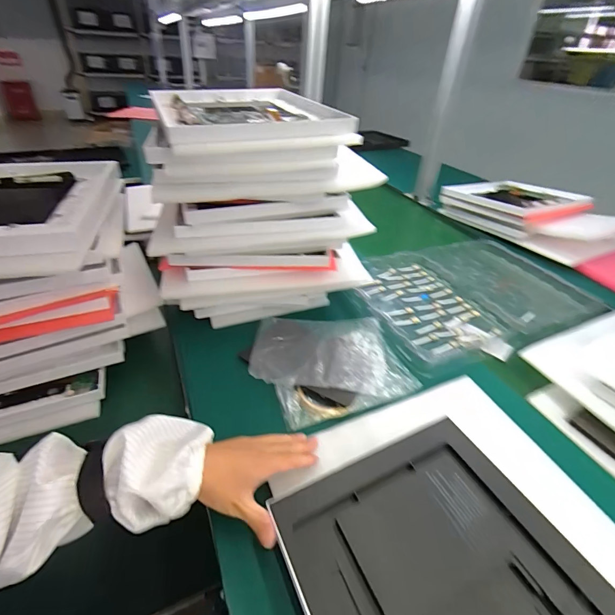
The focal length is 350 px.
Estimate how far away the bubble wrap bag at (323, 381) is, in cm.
55.2
